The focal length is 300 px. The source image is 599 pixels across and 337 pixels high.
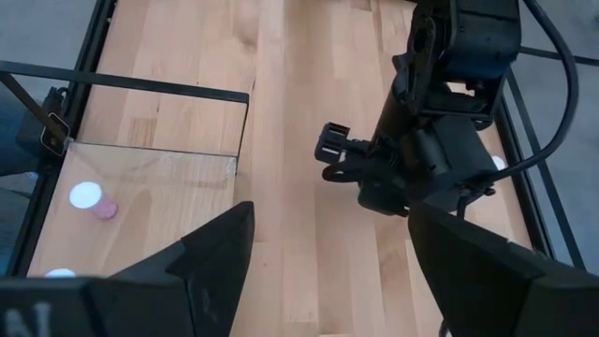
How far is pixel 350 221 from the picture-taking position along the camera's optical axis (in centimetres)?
45.7

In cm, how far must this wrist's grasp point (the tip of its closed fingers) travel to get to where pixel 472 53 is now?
20.2

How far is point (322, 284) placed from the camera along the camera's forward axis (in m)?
0.414

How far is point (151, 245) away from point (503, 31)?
0.391m

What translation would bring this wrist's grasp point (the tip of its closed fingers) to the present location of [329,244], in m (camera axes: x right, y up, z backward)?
(0.032, -0.092, -0.327)

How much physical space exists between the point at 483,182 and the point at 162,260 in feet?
0.831

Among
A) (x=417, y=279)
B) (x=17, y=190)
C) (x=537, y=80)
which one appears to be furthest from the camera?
(x=537, y=80)

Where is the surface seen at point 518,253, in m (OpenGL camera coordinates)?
(0.051, -0.020, -0.070)

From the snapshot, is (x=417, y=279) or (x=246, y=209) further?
(x=417, y=279)

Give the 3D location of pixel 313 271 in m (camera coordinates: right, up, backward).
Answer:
(0.018, -0.143, -0.416)

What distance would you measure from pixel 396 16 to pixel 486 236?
69.2cm

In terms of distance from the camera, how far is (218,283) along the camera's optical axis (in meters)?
0.078

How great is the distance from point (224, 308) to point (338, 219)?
14.90 inches

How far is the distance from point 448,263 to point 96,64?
54.2 centimetres

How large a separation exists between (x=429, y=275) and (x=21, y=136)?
1.427ft

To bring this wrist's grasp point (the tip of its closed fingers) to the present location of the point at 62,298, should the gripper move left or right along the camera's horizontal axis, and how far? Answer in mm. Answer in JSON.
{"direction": "left", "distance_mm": 38}

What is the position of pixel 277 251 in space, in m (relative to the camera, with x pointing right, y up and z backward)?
(-0.031, -0.114, -0.416)

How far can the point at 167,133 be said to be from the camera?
1.443ft

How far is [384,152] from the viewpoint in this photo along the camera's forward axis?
1.085 ft

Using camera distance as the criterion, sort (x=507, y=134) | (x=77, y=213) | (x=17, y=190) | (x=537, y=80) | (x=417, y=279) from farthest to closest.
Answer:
(x=537, y=80) → (x=507, y=134) → (x=417, y=279) → (x=17, y=190) → (x=77, y=213)

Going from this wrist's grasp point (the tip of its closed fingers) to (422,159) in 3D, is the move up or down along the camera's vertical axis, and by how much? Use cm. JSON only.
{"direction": "up", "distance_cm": 2.5}

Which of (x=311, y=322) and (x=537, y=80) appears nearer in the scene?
(x=311, y=322)

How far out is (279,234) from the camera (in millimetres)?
425

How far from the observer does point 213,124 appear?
18.24 inches

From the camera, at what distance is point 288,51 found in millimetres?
550

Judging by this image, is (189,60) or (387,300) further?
(189,60)

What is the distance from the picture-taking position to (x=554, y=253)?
501 millimetres
